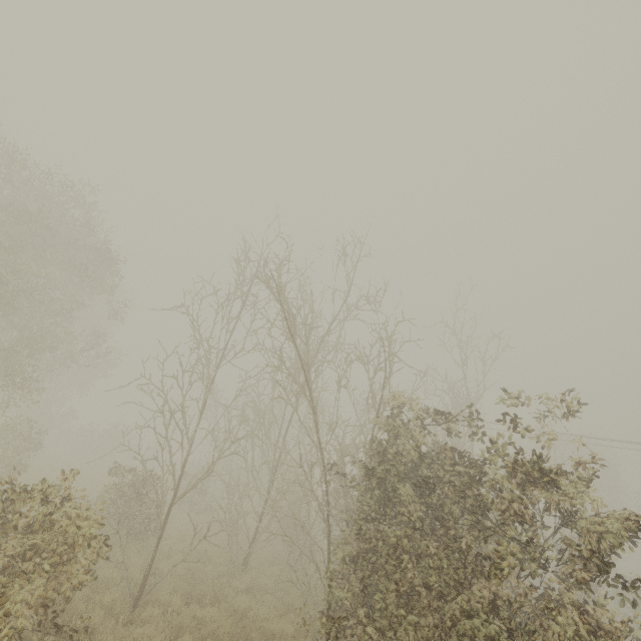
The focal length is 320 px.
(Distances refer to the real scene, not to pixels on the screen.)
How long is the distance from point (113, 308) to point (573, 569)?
19.8m

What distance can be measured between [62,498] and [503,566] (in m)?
7.77

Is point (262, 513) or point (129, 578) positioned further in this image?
point (262, 513)

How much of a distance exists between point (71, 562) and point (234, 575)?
7288 millimetres

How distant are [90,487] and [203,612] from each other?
17.1 metres

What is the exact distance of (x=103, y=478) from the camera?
23.4 meters

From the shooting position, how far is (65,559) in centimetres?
568

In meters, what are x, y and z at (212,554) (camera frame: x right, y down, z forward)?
(-4.37, 9.49, 13.00)

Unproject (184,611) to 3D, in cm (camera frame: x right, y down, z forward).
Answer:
(-334, 717, 789)

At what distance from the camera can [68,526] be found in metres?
5.85

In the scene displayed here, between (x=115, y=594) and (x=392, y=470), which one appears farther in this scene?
(x=115, y=594)

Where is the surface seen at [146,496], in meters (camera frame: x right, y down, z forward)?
(-7.02, 7.10, 12.95)

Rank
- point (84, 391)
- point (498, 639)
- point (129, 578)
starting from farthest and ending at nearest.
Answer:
point (84, 391)
point (129, 578)
point (498, 639)

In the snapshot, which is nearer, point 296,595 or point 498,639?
point 498,639

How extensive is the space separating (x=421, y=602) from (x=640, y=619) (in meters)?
34.2

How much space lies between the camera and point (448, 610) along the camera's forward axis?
5691 millimetres

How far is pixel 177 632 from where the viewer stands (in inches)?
301

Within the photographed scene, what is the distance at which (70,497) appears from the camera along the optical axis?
5996 mm

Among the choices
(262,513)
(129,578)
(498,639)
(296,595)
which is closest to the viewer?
(498,639)

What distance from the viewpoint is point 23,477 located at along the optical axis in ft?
56.1

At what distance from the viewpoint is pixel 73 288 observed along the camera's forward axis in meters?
16.6

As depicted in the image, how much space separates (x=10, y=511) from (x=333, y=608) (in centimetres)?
686

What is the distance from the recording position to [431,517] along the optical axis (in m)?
7.26
